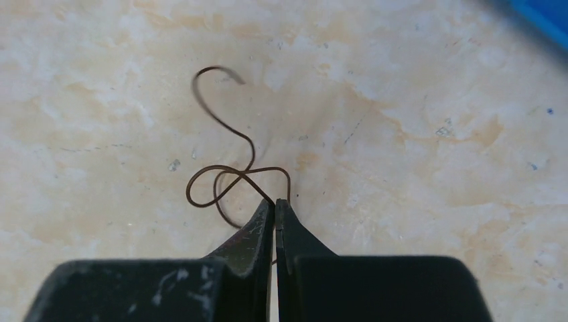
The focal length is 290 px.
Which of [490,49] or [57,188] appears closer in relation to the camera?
[490,49]

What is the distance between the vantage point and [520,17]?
16.9 cm

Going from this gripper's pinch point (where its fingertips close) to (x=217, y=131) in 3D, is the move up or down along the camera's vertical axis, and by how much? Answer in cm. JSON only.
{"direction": "up", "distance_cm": 4.1}

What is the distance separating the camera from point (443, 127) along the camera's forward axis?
0.177 metres

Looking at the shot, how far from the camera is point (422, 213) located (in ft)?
0.598

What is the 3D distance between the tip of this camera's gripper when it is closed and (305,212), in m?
0.043

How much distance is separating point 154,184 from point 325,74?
13.2 centimetres

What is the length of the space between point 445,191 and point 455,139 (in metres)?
0.033

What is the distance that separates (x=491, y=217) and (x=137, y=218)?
0.751ft

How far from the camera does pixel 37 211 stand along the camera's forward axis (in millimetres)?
197

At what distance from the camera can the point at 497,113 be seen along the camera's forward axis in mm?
175

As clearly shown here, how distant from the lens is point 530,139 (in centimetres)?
17.5

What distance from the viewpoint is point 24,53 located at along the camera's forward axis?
0.620 ft

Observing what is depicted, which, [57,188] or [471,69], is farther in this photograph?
[57,188]

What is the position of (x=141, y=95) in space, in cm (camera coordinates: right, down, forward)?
(-9.2, -4.4, 18.7)

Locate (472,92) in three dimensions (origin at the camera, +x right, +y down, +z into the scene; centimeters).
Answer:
(11.5, -4.3, 17.5)

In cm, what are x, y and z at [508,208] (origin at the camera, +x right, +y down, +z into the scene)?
(14.0, 2.9, 17.9)

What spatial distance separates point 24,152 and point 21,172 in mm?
14

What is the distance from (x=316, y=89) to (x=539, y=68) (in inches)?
5.26

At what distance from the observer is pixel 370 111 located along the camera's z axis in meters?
0.179

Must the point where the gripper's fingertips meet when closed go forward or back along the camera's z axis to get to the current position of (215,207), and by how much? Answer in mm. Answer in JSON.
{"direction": "forward", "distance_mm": 41}

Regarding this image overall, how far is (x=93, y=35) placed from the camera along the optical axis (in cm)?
18.5

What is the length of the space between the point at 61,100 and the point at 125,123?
47mm

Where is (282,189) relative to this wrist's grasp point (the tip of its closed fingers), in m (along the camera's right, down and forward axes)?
(0.003, -0.004, 0.037)

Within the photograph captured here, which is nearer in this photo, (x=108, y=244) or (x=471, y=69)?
(x=471, y=69)
